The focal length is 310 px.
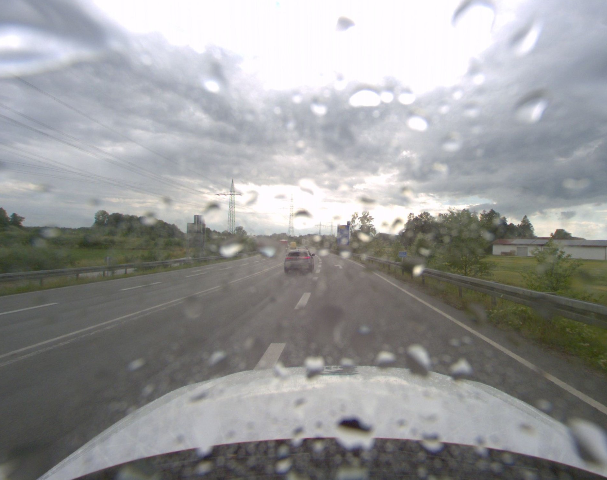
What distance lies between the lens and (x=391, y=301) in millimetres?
8722

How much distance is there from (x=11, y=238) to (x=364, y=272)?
103185mm

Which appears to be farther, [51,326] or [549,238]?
[549,238]

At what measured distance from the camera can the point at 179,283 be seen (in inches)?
617

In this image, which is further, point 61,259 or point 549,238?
point 61,259

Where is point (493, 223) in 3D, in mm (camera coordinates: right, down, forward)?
(14985, -1258, 23392)

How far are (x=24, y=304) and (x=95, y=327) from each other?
5.49 m

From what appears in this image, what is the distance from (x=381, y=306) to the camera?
8.06m

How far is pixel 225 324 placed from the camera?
21.8ft

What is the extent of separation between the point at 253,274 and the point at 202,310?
446 inches

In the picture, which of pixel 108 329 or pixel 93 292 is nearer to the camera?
pixel 108 329

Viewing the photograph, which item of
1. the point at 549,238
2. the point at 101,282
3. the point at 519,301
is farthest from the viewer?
the point at 101,282

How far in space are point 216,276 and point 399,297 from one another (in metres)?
12.5

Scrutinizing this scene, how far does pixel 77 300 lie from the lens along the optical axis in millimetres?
11045

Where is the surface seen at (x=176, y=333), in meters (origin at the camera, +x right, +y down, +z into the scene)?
(-2.38, 1.76, 6.14)

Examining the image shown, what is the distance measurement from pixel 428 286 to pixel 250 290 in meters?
6.90

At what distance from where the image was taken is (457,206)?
23.9 meters

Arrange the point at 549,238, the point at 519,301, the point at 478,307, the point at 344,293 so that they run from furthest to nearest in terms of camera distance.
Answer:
the point at 549,238 > the point at 344,293 > the point at 478,307 > the point at 519,301

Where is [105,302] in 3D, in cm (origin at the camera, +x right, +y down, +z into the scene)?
(-612, 194, 1027)

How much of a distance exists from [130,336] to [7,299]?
8.92 metres

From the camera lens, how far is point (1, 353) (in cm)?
534

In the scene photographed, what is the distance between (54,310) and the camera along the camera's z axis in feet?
29.6

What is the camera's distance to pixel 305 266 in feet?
61.2
